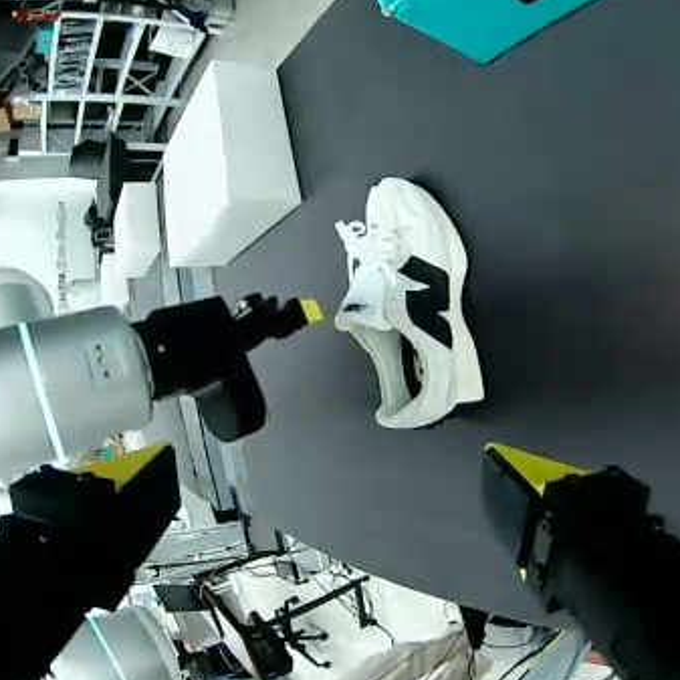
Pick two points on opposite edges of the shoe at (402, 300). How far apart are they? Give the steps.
True size ~ 28.4 cm
Edges: (387, 178), (418, 426)
Apparent size = sqrt((418 - 387)**2 + (426 - 178)**2) = 250 px
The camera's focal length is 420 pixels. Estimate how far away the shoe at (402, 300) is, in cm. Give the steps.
Depth = focal length * true size / apparent size = 420 * 28.4 / 250 = 47.7 cm
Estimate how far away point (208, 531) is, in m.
2.028
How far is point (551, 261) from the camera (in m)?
0.377
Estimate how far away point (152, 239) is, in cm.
161.6
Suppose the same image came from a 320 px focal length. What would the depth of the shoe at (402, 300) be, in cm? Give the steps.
Depth = focal length * true size / apparent size = 320 * 28.4 / 250 = 36.4 cm
